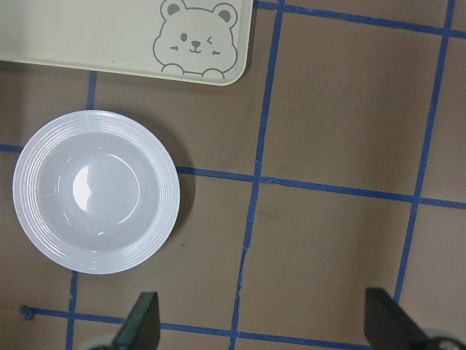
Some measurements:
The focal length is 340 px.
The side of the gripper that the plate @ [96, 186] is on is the left.
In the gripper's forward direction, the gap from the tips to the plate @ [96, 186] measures 32.0 centimeters.
